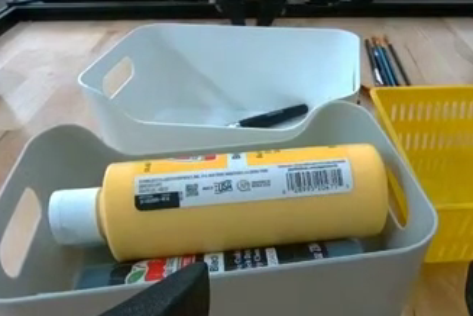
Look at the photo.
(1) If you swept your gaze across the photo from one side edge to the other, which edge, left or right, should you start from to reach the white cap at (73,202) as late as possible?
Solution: Right.
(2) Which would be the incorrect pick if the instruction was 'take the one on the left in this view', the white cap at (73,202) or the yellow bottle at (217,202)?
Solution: The yellow bottle.
